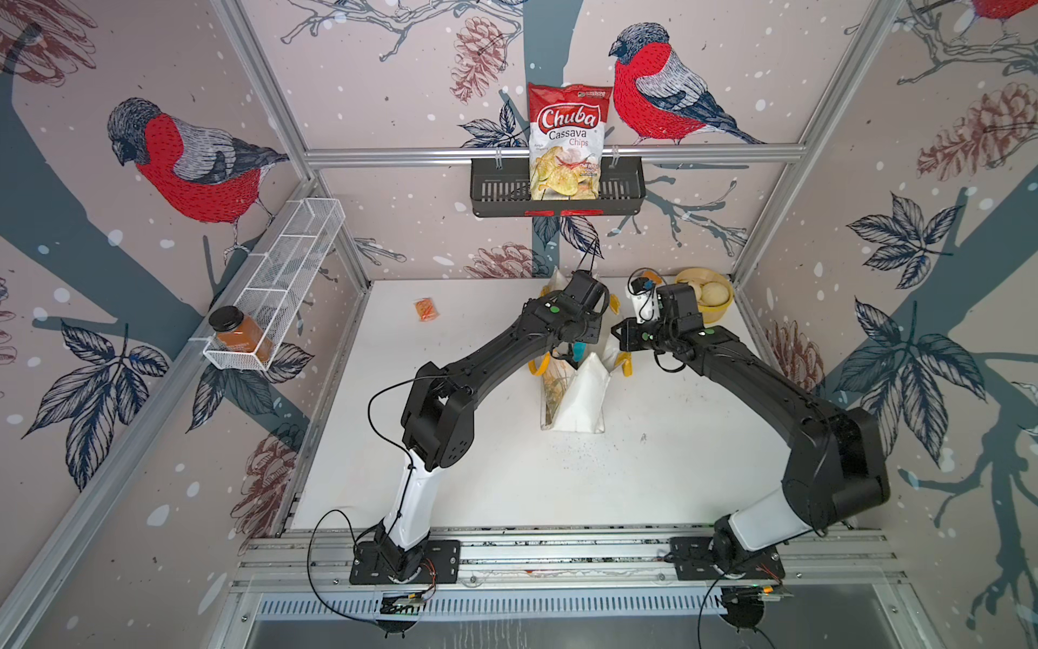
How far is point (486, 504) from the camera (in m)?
0.828
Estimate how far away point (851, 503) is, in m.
0.447
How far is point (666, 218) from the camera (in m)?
1.147
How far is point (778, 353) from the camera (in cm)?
109.1
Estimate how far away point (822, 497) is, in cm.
44.0
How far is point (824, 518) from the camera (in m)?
0.443
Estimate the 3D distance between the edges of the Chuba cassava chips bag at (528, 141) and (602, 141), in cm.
16.5
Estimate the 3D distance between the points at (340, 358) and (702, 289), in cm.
105.5
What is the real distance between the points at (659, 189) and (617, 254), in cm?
23.5
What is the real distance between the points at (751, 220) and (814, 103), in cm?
32.7
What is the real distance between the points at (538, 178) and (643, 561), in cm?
82.0
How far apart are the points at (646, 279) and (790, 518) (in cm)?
45.1
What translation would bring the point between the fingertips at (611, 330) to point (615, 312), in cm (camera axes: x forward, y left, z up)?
0.7, -1.1, 4.0
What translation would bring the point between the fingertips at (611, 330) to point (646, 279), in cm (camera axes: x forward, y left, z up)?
-8.8, -5.3, 10.8
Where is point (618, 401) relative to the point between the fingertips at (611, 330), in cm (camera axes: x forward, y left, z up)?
8.5, -3.6, -17.7
